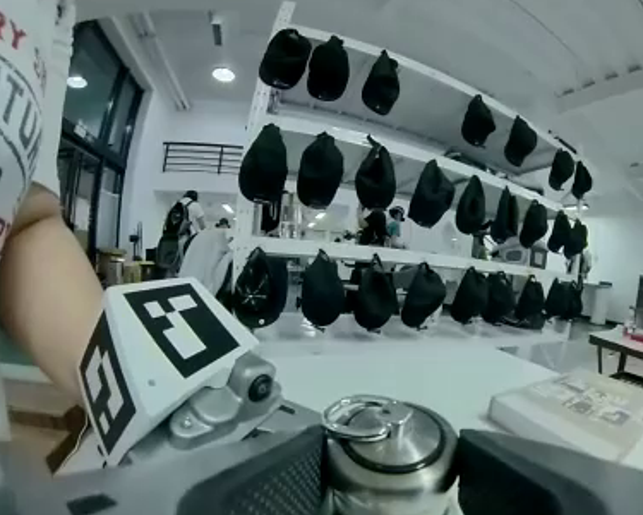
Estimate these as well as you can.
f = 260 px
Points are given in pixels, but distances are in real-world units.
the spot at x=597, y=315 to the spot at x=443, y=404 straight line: 516.4 centimeters
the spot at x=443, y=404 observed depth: 31.1 centimeters
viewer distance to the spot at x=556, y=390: 23.7 centimeters
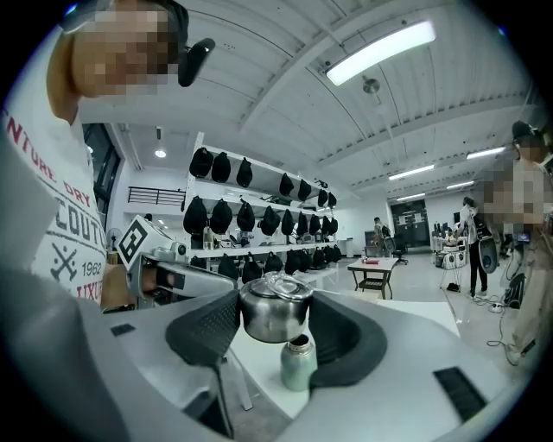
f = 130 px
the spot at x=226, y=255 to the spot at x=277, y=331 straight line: 88.8 centimeters
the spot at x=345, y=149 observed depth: 228.1 centimeters
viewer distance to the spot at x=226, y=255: 88.0 centimeters
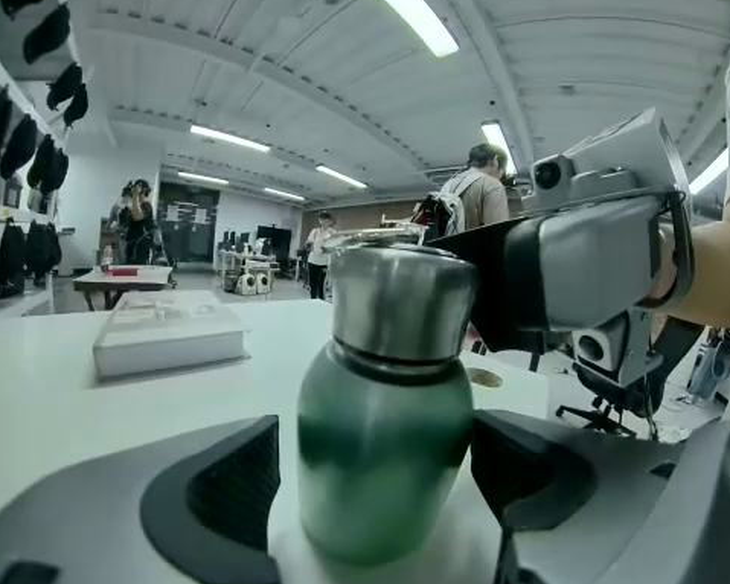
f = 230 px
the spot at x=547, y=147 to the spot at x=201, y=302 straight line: 394.1 centimeters
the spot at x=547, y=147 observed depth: 233.1 centimeters
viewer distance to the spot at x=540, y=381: 27.0 centimeters
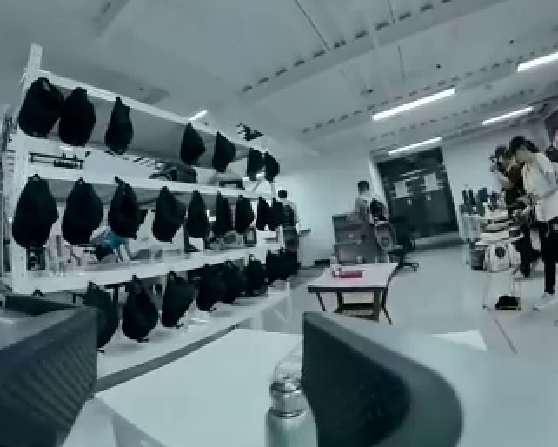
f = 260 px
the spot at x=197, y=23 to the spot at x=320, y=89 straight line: 206.0 centimeters
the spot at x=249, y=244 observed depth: 221.2 centimeters
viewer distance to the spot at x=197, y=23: 174.0 centimeters
